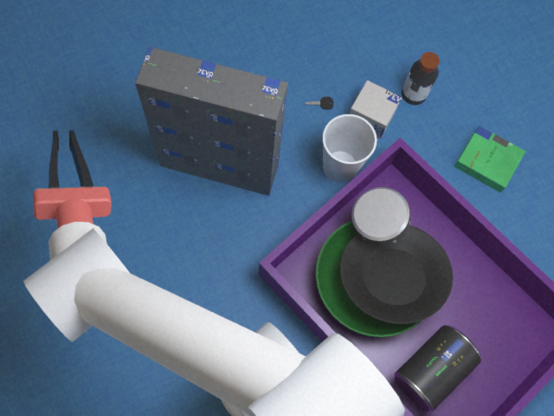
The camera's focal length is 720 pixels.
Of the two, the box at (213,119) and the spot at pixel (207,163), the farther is the spot at pixel (207,163).
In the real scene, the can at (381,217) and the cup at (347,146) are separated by 17 cm, point to point.
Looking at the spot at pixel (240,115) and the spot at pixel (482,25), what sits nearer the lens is the spot at pixel (240,115).
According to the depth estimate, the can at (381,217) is 107 cm from the camera.
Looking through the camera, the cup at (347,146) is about 118 cm away.
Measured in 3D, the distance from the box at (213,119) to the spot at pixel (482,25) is 60 cm.
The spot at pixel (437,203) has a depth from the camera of 116 cm.
